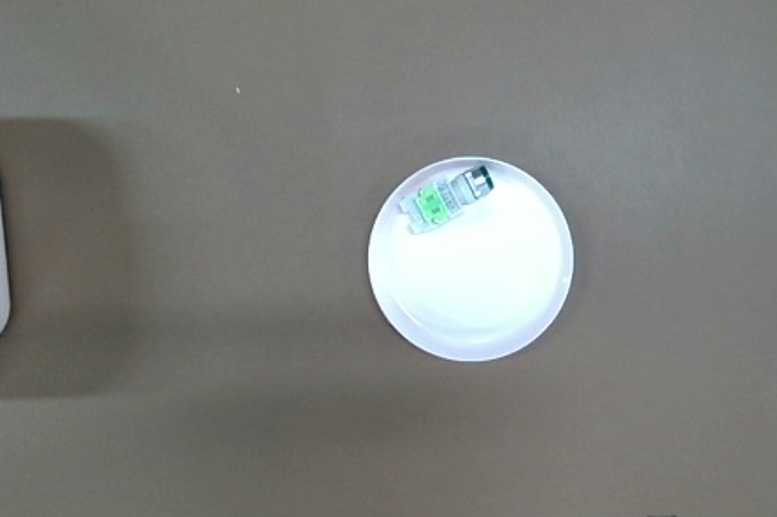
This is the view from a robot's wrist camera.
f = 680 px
1. The plate seen at (472, 290) width? Don't use digits.
eighteen centimetres
